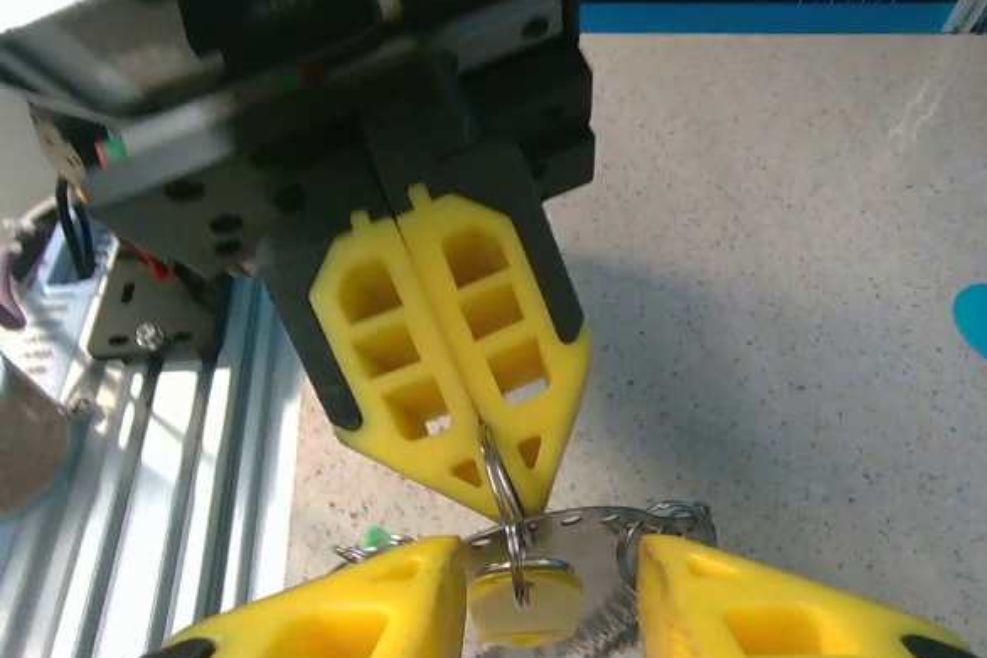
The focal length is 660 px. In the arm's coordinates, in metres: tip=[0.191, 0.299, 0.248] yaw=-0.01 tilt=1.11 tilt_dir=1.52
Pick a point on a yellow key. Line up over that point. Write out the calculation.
Yellow key: pixel (533, 608)
Spot straight below the gripper: (533, 624)
Error right in the image: about 0.000 m
Error up in the image: about 0.003 m
Image right, in the arm's axes = (cos(yaw), sin(yaw)) = (cos(-0.01), sin(-0.01)) = (1.000, -0.010)
Image up, in the arm's axes = (-sin(yaw), cos(yaw)) = (0.010, 1.000)
Move = error right * image right + error up * image up = 0.000 * (1.000, -0.010) + 0.003 * (0.010, 1.000) = (0.000, 0.003) m
Goal = tip + move = (0.191, 0.299) + (0.000, 0.003) = (0.191, 0.302) m
Distance to move = sqrt(0.000^2 + 0.003^2) = 0.003 m
Already lined up (within 0.02 m)? 0.003 < 0.02, so yes
